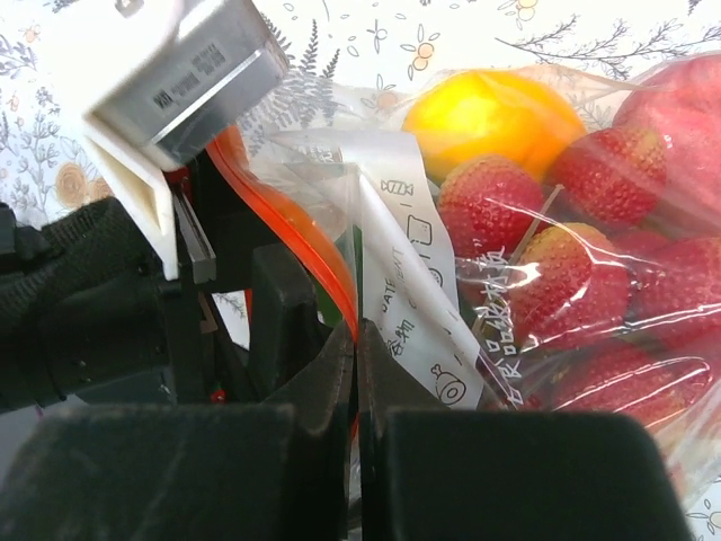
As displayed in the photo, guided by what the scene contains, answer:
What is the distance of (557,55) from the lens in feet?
0.787

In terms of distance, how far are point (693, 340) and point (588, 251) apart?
5.8 centimetres

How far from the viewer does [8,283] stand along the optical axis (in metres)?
0.127

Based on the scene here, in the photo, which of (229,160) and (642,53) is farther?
(642,53)

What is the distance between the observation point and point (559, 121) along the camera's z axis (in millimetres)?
209

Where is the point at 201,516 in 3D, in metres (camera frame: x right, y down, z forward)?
(-0.011, 0.016, 0.029)

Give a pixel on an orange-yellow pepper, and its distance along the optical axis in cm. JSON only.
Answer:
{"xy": [490, 118], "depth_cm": 20.8}

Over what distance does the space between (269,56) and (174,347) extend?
0.089m

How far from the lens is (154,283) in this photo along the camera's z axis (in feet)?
0.419

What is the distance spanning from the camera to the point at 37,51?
1.288 feet

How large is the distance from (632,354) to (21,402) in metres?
0.235

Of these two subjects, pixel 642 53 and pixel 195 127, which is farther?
pixel 642 53

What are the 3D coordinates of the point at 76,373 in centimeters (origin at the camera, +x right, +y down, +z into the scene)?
(-9.0, 3.1, 13.8)

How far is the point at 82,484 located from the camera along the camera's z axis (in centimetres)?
3.0

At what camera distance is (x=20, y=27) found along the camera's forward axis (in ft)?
1.308

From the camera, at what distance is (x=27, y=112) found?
40.3 cm

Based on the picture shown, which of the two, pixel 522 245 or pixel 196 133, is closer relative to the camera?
pixel 196 133

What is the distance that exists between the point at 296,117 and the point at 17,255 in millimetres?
208

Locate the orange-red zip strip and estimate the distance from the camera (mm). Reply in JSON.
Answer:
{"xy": [295, 231], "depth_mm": 129}
